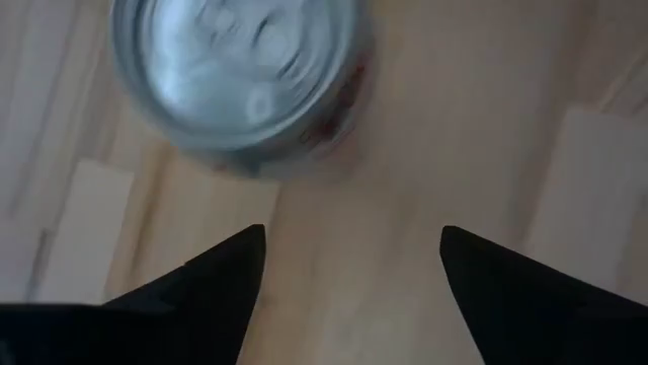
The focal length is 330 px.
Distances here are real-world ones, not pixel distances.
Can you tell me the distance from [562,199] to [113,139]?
0.867 ft

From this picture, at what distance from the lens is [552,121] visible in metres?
0.17

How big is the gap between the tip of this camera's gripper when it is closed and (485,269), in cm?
4.1

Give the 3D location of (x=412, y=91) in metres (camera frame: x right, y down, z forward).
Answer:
(0.048, -0.052, 0.183)

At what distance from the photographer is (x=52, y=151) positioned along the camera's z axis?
212 millimetres

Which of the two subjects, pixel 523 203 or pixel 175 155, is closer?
pixel 523 203

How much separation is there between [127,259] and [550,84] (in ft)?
0.87

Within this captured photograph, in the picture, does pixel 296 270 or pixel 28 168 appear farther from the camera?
pixel 28 168

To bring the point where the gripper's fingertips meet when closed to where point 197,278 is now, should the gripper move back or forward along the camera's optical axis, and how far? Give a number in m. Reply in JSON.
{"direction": "back", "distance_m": 0.041}

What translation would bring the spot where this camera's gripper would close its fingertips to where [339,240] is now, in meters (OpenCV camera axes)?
(-0.002, 0.012, 0.077)

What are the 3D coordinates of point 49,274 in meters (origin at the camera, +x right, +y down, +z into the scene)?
(-0.179, 0.057, 0.210)

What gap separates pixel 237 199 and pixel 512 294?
15.5cm

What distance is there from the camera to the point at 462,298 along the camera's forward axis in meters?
0.09

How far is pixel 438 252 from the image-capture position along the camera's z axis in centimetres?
18.0

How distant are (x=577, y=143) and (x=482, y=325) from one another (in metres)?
0.14

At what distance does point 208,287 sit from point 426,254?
0.14 meters

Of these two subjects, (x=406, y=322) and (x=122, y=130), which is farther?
(x=122, y=130)

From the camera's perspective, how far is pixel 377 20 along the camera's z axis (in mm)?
187

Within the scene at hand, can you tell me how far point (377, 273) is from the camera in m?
0.18

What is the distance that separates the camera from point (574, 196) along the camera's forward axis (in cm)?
17.1

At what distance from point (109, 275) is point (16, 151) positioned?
0.10 metres

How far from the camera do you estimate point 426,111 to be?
0.598 feet

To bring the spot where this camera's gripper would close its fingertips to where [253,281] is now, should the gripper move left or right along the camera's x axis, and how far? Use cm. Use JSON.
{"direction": "left", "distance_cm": 3.1}

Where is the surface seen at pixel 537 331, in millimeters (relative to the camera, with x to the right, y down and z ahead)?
(42, 29, 65)

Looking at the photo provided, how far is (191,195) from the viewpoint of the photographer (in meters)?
0.20
